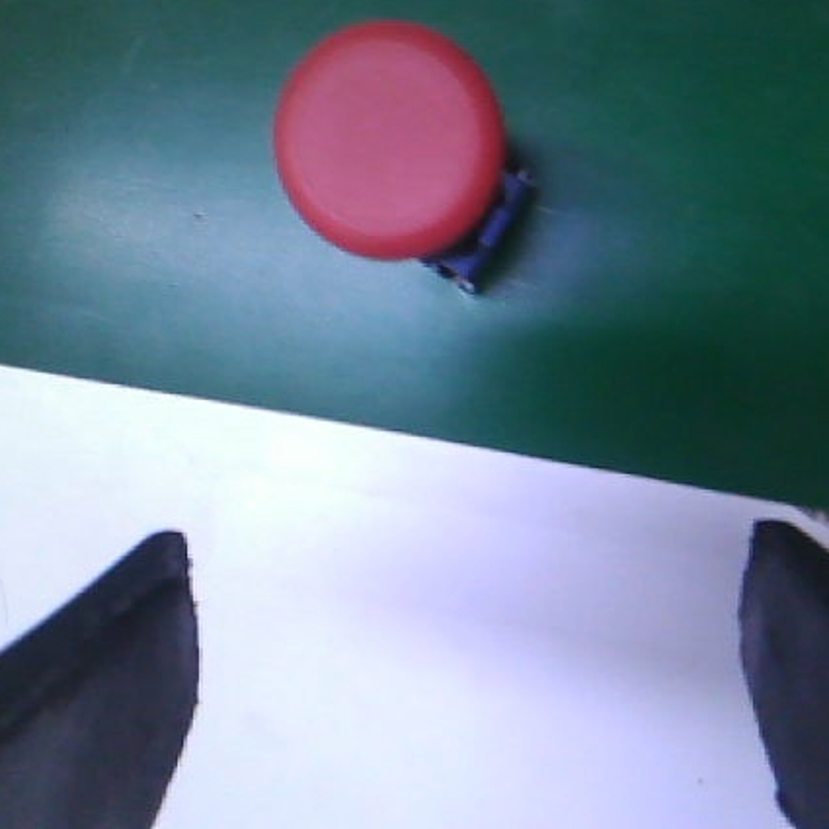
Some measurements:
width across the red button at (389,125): 4 cm
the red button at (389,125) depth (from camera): 15 cm
